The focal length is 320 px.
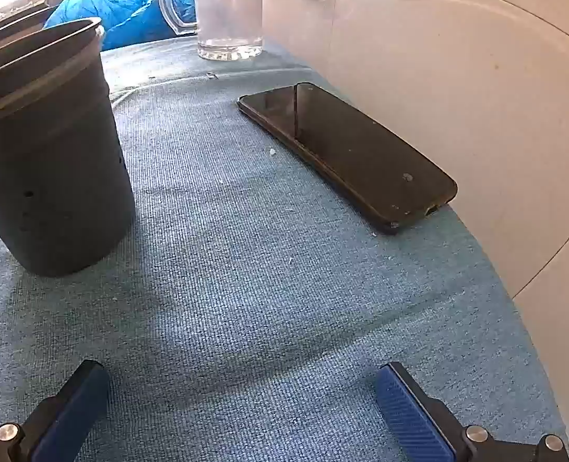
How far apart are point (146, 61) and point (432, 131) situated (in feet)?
1.12

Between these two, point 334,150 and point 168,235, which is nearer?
point 168,235

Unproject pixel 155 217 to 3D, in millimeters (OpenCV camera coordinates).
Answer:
(-66, -8, 156)

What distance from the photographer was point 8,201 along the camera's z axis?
81 mm

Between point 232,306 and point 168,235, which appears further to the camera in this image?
point 168,235

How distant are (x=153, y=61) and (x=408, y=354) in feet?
1.28

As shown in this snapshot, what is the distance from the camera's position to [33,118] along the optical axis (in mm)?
68

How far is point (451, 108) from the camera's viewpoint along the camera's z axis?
0.28 metres

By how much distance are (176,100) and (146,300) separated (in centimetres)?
19.2

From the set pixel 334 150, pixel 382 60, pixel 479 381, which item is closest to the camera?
pixel 479 381

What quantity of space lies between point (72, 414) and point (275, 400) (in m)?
0.07

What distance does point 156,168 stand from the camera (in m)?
0.18

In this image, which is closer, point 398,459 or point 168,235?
point 398,459

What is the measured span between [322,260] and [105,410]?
0.369ft

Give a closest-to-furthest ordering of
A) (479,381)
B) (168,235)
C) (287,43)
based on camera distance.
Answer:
(479,381), (168,235), (287,43)

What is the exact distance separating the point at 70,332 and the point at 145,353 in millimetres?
37

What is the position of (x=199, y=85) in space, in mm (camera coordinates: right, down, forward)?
(-75, -139, 272)

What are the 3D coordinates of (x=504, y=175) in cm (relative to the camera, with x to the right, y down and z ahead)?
(20.4, -5.8, 24.3)

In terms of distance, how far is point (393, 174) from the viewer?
0.616 ft

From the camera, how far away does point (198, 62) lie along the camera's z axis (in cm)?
32.4

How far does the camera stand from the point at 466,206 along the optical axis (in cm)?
29.7

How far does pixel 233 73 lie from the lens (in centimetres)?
29.8

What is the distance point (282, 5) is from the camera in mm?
564
